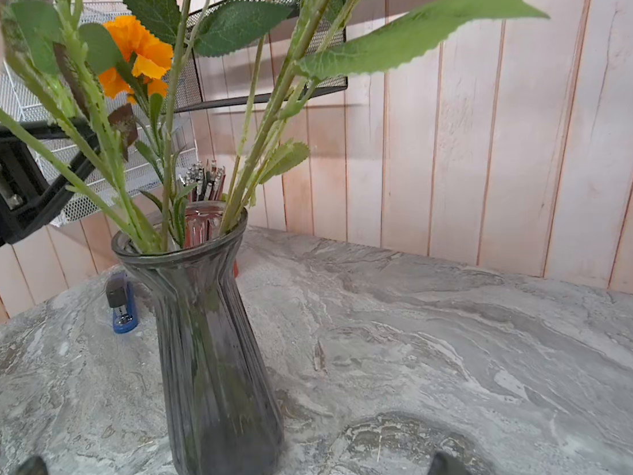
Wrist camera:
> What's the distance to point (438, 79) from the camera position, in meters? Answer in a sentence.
The photo places point (438, 79) at a depth of 0.588m.
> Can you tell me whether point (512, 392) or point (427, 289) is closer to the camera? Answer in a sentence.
Measured from the camera, the closer of point (512, 392) and point (427, 289) is point (512, 392).
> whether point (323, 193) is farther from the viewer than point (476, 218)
Yes.
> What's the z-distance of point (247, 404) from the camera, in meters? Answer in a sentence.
Along the camera's viewing axis, point (247, 404) is 0.288m out.
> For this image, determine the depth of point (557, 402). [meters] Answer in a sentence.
Along the camera's viewing axis, point (557, 402) is 0.394m out.
